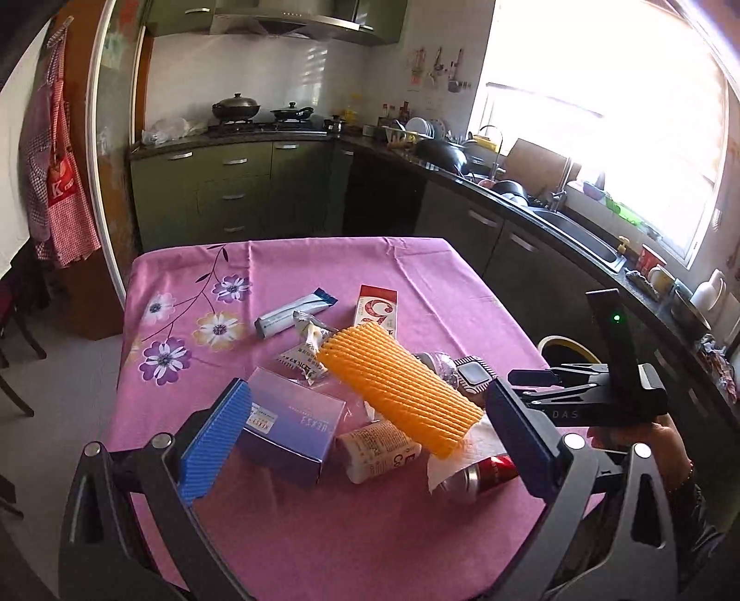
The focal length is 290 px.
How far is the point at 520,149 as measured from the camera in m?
1.160

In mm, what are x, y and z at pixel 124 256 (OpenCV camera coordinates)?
(-1193, -230, 1002)

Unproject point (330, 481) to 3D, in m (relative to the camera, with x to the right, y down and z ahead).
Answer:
(-0.032, 0.158, 0.215)

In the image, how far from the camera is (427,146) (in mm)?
1130

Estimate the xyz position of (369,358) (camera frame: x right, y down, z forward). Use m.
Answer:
(0.002, 0.046, 0.232)

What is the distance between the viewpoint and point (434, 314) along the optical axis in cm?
42.8

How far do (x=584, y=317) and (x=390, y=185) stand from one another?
39.45 inches

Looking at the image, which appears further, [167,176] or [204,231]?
[204,231]

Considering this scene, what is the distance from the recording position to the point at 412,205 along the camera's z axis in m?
1.184

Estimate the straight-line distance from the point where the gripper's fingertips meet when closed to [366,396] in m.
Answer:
0.092

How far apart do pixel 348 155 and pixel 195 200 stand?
0.935m

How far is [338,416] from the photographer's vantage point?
193mm

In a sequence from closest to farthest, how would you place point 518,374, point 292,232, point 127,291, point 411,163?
point 518,374
point 127,291
point 411,163
point 292,232

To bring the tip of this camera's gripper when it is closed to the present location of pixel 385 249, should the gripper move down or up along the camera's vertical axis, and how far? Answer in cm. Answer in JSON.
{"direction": "up", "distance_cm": 13.6}

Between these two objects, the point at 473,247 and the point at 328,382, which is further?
the point at 473,247

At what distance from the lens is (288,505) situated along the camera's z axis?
190 mm

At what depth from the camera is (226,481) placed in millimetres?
191

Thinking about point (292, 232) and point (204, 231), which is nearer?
point (204, 231)

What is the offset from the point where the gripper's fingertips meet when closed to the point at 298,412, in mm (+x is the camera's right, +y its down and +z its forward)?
(-49, 43, 58)

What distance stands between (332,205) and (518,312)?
4.400 ft

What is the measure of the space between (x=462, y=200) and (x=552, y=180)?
0.515 m

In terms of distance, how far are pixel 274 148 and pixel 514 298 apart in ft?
4.910

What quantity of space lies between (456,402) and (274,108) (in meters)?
2.203

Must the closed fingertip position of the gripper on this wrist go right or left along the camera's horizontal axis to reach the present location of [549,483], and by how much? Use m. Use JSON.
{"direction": "right", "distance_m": 0.051}

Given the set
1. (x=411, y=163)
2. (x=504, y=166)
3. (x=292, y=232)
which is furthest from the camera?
(x=292, y=232)

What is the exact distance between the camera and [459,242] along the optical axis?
102.3cm

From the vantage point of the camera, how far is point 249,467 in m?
0.209
